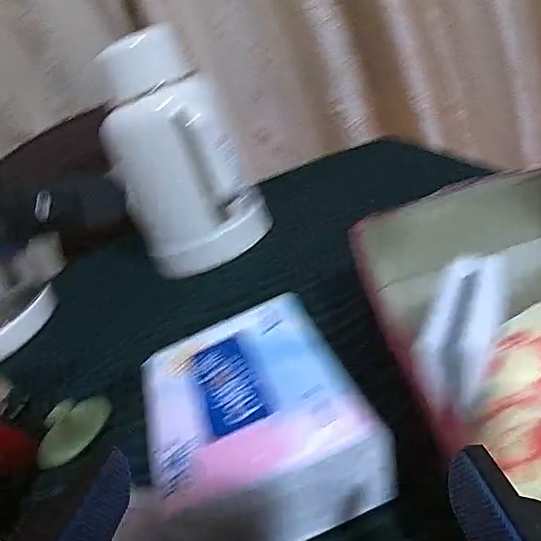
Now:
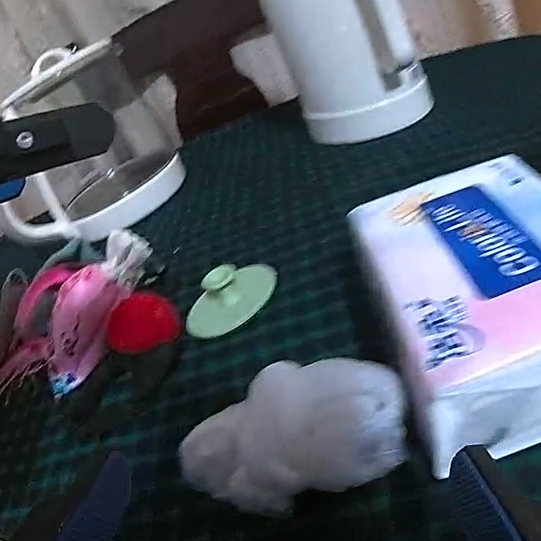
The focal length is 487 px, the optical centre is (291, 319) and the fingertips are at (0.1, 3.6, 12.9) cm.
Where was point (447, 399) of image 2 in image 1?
[179, 524]
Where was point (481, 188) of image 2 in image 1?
[240, 336]
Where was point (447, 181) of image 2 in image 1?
[222, 328]
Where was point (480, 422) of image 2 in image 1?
[214, 540]
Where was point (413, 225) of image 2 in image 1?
[180, 376]
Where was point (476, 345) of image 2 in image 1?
[196, 480]
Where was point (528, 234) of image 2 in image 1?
[260, 380]
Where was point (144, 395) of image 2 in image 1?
[2, 514]
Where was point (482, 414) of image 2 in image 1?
[212, 534]
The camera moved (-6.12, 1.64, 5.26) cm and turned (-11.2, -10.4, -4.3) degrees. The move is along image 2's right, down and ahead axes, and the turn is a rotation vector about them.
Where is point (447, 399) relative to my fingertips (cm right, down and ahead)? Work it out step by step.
Match in image 1: (179, 524)
Lens distortion: too large to triangulate
Depth by eye ~ 13.3 cm
Right of the camera ~ 4.5 cm
Down from the camera ~ 2.3 cm
Offset = (right, down, depth) - fingertips = (4.5, 2.3, 13.3) - (0.1, 3.6, 12.9) = (4.4, -1.3, 0.4) cm
Is that point where the fingertips would close? maybe
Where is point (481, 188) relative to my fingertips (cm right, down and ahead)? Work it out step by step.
Match in image 1: (240, 336)
Lens distortion: too large to triangulate
Depth by eye ~ 19.3 cm
Right of the camera ~ 8.2 cm
Down from the camera ~ -5.7 cm
Offset = (right, down, depth) - fingertips = (8.2, -5.7, 19.3) - (0.1, 3.6, 12.9) = (8.1, -9.3, 6.4) cm
Is that point where the fingertips would close? no
